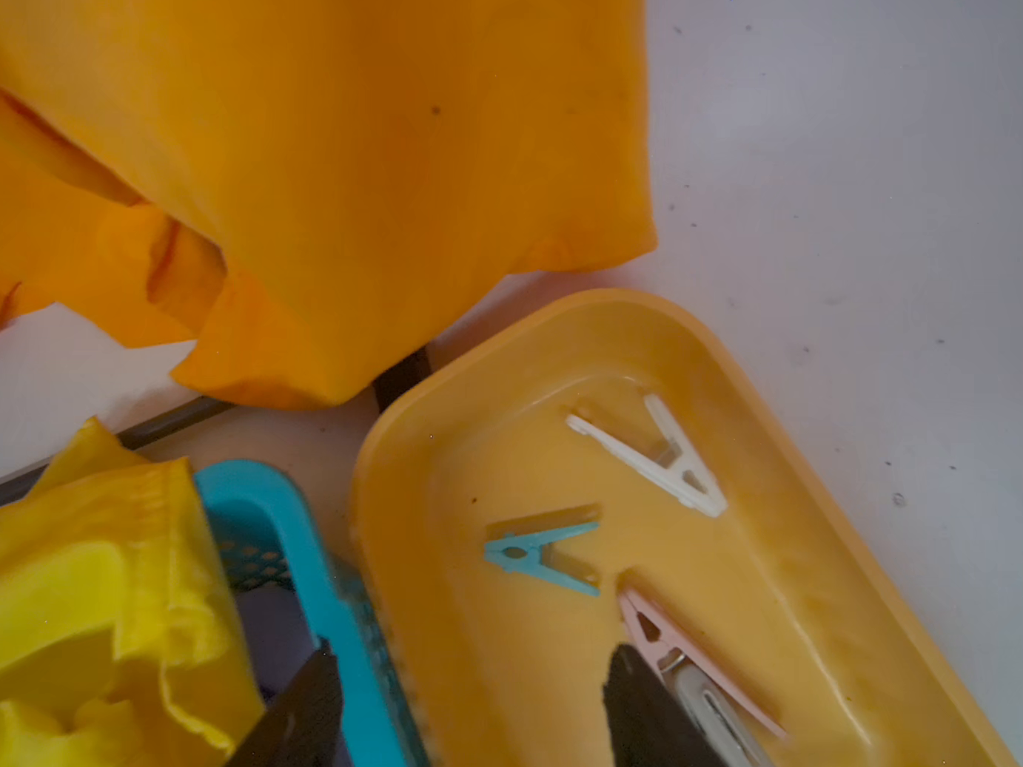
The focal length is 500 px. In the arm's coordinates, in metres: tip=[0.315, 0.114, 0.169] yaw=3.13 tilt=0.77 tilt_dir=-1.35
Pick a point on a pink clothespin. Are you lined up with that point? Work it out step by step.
Pink clothespin: pixel (665, 646)
Going straight down, the gripper lands at: (549, 597)
Offset right in the image ≈ 0.052 m
Offset up in the image ≈ -0.017 m
Image right, in the arm's axes = (cos(yaw), sin(yaw)) = (cos(3.13), sin(3.13)) = (-1.000, 0.012)
Image up, in the arm's axes = (-sin(yaw), cos(yaw)) = (-0.012, -1.000)
Move = offset right × image right + offset up × image up = 0.052 × (-1.000, 0.012) + (-0.017) × (-0.012, -1.000) = (-0.052, 0.018) m
New position = tip + move = (0.315, 0.114) + (-0.052, 0.018) = (0.263, 0.132) m
Length of the move = √((-0.052)² + 0.018²) = 0.055 m
Lined up (within 0.02 m)? 0.055 ≥ 0.02, so no
